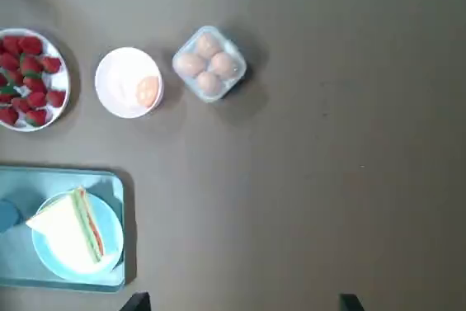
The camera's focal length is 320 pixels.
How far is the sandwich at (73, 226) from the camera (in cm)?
59.7
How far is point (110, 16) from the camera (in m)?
0.582
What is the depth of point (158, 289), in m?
0.655
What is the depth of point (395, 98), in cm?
57.1
